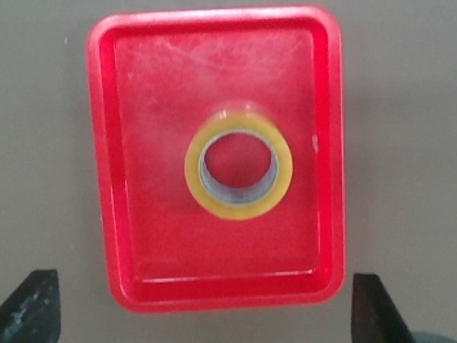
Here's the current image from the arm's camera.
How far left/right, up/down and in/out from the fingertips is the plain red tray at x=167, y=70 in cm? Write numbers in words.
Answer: left by seven centimetres, up by five centimetres, forward by forty centimetres
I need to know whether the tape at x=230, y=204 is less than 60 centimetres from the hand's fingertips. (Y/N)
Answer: Y
